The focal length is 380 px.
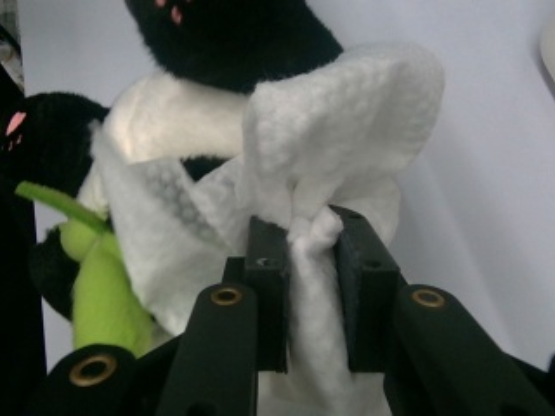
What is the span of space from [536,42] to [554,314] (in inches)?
6.87

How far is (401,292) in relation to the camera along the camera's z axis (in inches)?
2.76

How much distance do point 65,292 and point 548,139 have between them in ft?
0.883

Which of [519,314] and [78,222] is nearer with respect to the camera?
[78,222]

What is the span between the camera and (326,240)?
90 millimetres

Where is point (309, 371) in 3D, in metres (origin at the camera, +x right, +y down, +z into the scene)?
(0.007, 0.035, 0.081)

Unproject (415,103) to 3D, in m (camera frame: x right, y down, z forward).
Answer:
(0.031, -0.024, 0.087)

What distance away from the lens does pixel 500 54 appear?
25.0 centimetres

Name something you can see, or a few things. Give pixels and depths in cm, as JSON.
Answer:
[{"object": "bunched white wipe", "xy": [333, 137], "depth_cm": 8.4}]

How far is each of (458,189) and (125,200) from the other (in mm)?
192

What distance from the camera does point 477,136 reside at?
233 millimetres

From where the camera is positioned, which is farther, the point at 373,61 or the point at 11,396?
the point at 11,396

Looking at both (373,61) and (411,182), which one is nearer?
(373,61)

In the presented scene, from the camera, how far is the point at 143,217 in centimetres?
9.6

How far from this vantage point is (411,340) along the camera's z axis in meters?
0.061

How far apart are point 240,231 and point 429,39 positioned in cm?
23.5

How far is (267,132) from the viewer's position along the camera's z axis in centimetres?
7.9

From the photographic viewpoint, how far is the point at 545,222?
0.212 meters
